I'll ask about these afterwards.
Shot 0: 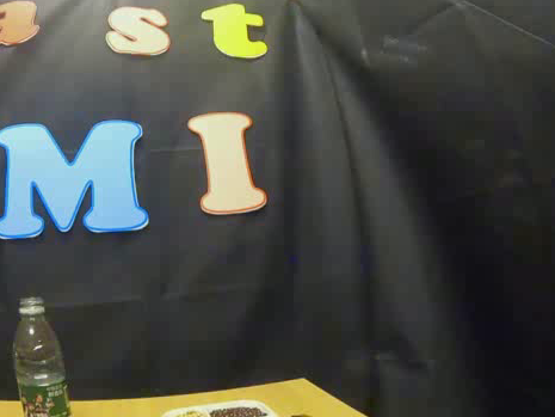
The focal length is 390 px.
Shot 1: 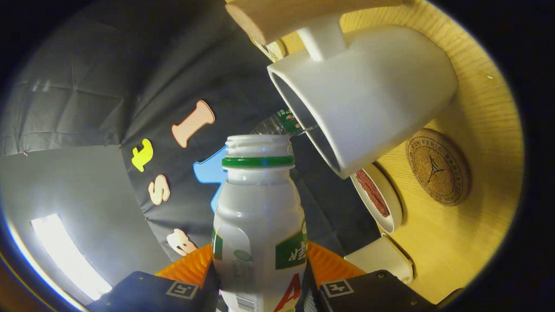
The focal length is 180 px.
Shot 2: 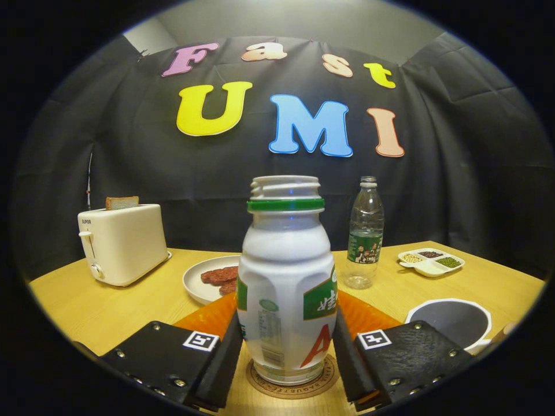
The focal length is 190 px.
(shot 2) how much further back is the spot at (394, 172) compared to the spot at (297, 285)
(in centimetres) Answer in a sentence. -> Depth-wise, the spot at (394, 172) exceeds the spot at (297, 285) by 61 cm.
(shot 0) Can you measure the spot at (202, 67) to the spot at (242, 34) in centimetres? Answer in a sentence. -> From the spot at (202, 67) to the spot at (242, 34) it is 18 cm.
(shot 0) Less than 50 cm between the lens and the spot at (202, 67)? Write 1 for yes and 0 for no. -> 0
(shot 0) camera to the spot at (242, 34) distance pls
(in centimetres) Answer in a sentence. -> Relative to the camera, the spot at (242, 34) sits at a depth of 99 cm.
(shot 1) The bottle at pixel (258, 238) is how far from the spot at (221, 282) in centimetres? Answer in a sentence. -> The spot at (221, 282) and the bottle at pixel (258, 238) are 5 cm apart.
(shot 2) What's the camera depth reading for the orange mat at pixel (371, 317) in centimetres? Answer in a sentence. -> The camera depth at the orange mat at pixel (371, 317) is 8 cm.
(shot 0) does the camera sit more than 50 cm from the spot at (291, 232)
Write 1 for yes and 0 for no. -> 1
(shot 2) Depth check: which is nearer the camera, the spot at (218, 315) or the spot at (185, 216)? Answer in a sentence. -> Looking at the spot at (218, 315) and the spot at (185, 216), what sits nearer the lens is the spot at (218, 315).
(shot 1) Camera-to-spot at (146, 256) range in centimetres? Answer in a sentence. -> The estimated depth of the spot at (146, 256) from the camera is 92 cm.
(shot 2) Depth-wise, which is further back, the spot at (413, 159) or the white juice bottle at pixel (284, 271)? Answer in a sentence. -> When the spot at (413, 159) and the white juice bottle at pixel (284, 271) are compared by camera distance, the farther is the spot at (413, 159).
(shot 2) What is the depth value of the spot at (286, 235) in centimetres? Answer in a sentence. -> Looking through the camera, the spot at (286, 235) is about 9 cm away.
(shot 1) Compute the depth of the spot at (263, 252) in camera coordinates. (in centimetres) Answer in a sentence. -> The range from the camera to the spot at (263, 252) is 8 cm.
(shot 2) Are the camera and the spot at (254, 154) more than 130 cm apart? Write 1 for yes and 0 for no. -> 0
